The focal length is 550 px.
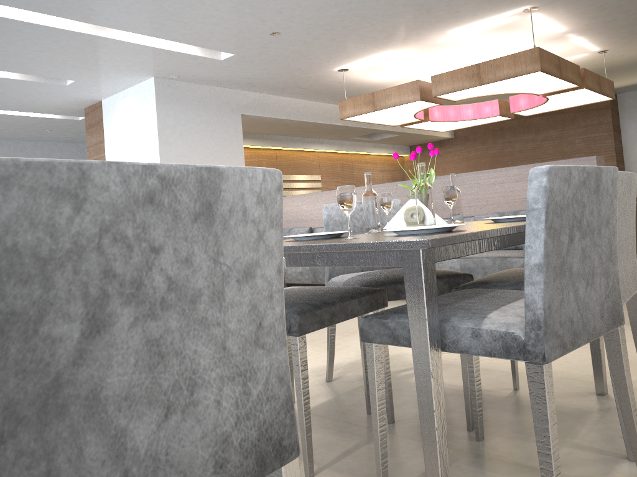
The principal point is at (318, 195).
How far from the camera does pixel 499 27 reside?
5590 millimetres

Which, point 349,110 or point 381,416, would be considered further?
point 349,110

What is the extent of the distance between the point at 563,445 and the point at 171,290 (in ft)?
4.69

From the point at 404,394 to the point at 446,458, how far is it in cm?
100

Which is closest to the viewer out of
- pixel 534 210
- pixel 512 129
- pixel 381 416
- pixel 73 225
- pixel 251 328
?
pixel 73 225

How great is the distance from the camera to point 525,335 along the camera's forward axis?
1.07 metres

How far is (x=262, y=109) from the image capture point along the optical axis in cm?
751

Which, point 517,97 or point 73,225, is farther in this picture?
point 517,97

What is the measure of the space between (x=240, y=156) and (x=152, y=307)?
263 inches

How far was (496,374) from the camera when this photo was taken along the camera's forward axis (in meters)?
2.26

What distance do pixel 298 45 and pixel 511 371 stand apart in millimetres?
4172

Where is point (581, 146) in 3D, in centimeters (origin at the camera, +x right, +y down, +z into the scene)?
(465, -87, 970)

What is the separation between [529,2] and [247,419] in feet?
16.9

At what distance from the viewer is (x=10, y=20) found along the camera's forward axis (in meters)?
4.41

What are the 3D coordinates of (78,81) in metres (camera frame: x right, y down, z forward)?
(-2.74, -1.30, 6.27)

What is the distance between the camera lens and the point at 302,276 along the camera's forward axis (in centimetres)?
506

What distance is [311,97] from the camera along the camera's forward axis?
8013 mm

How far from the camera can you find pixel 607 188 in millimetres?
1252

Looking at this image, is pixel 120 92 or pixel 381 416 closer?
pixel 381 416

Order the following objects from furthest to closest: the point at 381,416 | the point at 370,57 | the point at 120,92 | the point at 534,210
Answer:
the point at 120,92
the point at 370,57
the point at 381,416
the point at 534,210

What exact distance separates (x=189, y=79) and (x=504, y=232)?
5.75 m

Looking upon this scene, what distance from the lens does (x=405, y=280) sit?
1155 millimetres

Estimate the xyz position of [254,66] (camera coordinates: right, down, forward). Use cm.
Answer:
(-72, -146, 623)
